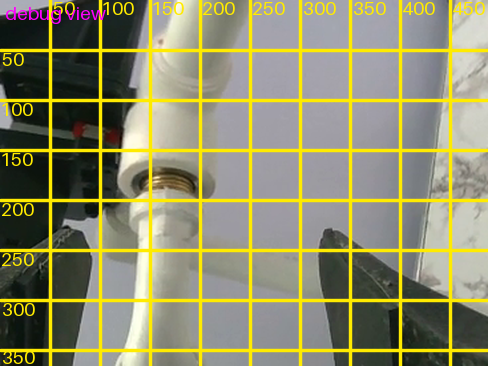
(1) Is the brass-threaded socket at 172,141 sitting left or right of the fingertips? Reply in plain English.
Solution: To center on the brass-threaded socket at 172,141, the arm must translate left.
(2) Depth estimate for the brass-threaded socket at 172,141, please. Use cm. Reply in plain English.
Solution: In camera coordinates, the brass-threaded socket at 172,141 has a depth of 19.2 centimetres.
